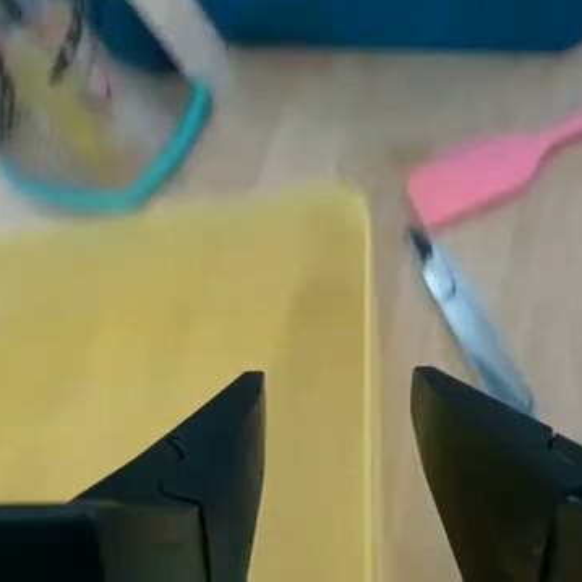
> Which side of the image has the yellow tray at (41, 346) in it, right or left?
left
> Is the gripper's left side, from the camera's view, the side facing the pink utensil at (469, 179)?
no
> Suppose the left side of the image were blacked out. Would the pink utensil at (469, 179) be hidden?
no
